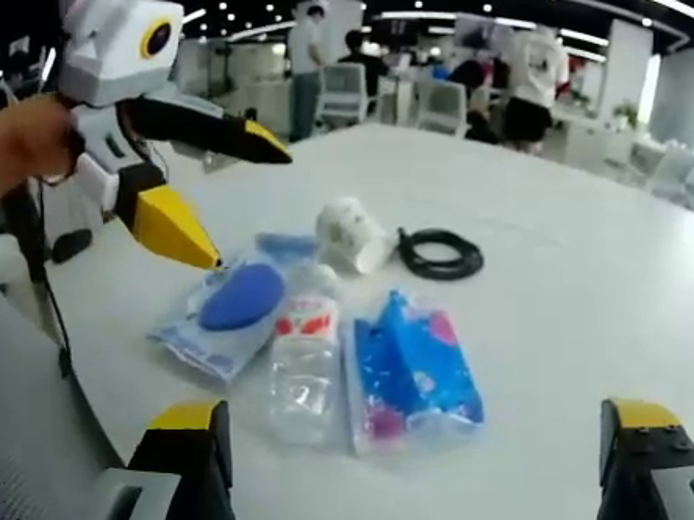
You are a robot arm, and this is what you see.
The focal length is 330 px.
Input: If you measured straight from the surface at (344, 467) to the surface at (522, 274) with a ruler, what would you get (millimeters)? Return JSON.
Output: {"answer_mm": 327}
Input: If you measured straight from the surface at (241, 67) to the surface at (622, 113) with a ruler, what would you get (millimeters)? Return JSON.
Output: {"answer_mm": 5270}
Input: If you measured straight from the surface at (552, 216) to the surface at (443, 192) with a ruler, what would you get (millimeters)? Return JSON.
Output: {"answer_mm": 223}
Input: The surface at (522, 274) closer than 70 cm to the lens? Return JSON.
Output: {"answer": true}
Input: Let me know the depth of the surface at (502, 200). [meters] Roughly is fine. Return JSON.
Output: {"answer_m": 0.59}
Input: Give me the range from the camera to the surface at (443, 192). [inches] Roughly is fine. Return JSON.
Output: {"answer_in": 24}
